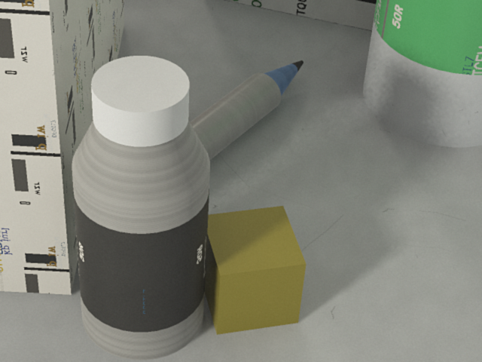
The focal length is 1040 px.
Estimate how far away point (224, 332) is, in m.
0.380
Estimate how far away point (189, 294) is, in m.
0.359
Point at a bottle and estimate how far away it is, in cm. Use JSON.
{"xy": [141, 211], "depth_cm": 32.3}
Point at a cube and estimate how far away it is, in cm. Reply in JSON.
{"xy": [253, 270], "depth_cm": 36.2}
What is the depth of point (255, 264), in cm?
36.5
